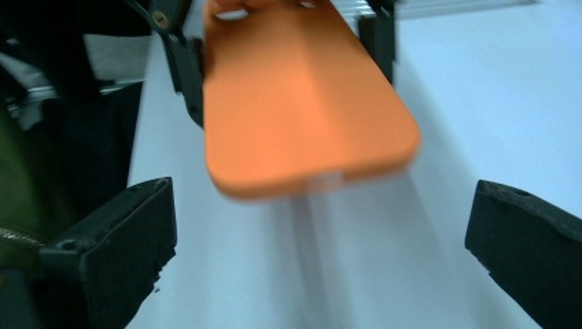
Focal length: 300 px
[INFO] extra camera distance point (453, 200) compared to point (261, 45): 5.6 centimetres
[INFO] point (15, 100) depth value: 99.5 centimetres
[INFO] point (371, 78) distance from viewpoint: 10.9 centimetres
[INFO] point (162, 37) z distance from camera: 10.7 centimetres
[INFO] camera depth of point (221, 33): 14.1 centimetres
